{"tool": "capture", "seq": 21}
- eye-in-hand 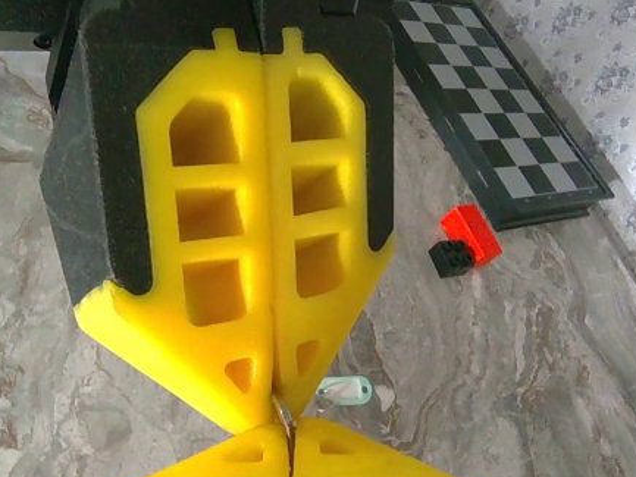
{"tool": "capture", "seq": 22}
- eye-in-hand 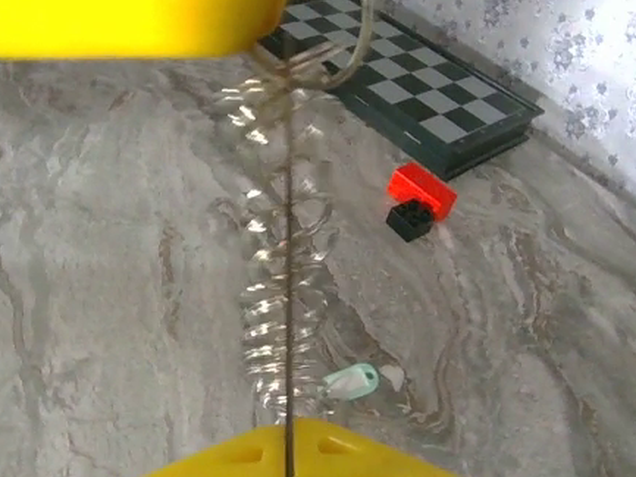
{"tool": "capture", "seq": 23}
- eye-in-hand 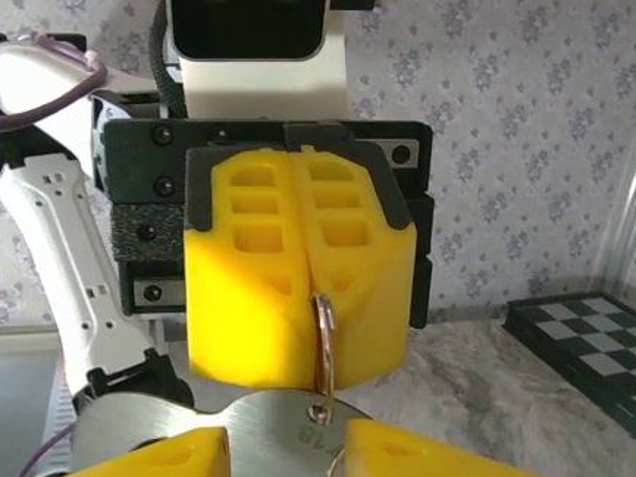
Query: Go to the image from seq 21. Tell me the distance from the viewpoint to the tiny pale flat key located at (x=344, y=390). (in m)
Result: 0.454 metres
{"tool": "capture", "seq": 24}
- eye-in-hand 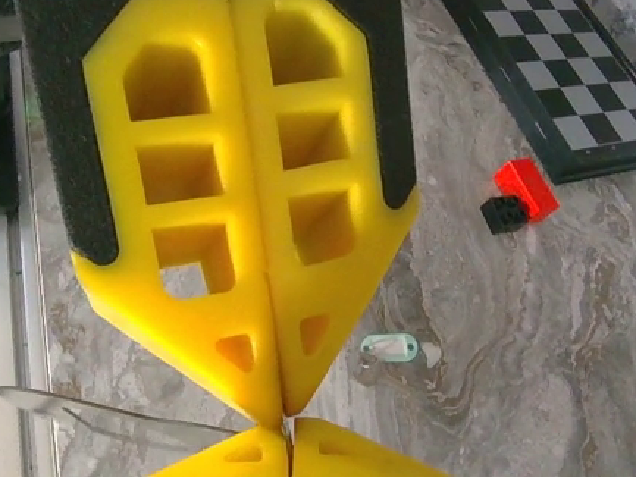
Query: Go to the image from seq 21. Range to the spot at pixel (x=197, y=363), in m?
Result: 0.086 metres
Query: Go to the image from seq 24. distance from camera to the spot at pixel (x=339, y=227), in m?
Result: 0.088 metres
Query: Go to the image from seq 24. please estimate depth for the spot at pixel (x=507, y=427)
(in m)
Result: 0.470 metres
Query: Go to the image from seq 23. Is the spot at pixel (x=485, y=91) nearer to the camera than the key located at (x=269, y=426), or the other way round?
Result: The key located at (x=269, y=426)
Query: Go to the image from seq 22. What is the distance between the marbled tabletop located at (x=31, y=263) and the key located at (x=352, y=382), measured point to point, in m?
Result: 0.260 metres
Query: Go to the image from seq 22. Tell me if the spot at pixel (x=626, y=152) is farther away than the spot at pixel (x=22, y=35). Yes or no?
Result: Yes
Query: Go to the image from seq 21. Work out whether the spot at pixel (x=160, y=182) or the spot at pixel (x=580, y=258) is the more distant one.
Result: The spot at pixel (x=580, y=258)
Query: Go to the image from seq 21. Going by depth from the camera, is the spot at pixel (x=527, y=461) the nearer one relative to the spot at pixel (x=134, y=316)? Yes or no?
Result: No
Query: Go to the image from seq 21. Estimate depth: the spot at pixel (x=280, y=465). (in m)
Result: 0.076 metres
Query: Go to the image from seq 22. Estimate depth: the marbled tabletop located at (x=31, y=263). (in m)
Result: 0.430 metres
